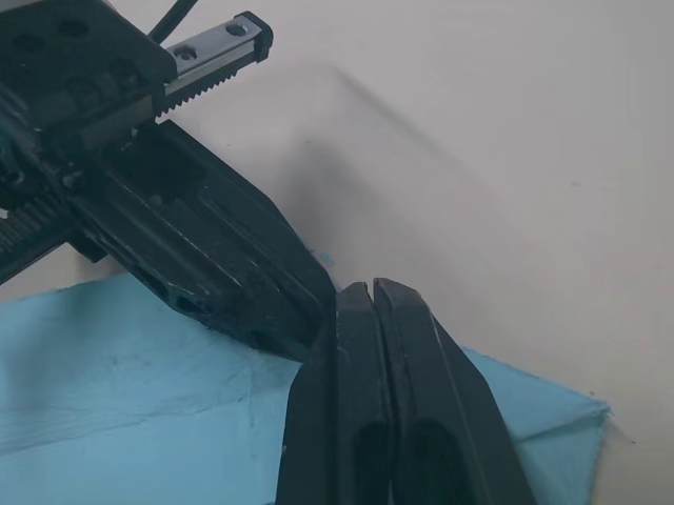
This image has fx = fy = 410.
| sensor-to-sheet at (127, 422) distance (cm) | 9.7 |
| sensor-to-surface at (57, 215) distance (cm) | 9.9 |
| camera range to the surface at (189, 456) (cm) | 9.2 |
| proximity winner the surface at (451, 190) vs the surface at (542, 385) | surface at (542, 385) |
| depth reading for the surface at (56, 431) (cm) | 9.9 |
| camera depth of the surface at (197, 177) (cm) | 9.7 |
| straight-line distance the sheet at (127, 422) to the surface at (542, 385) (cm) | 9.6 |
